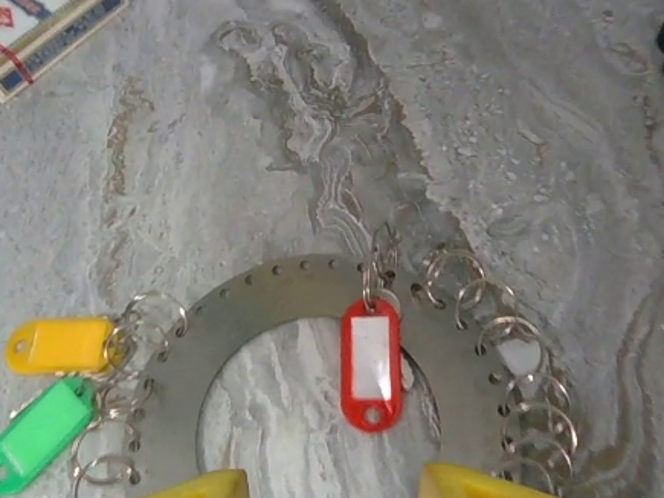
Between saying the yellow key seen at (61, 346) is on the photo's right and saying it is on the photo's left, which is accurate, the first or the second?
Answer: the second
Asked to hand over the right-hand one of the two as seen in the picture, which would you give, the green key seen at (38, 454) or the red key seen at (371, 365)?
Answer: the red key
In this photo, which edge of the red key seen at (371, 365) faces toward the green key seen at (38, 454): left or right?
Answer: left
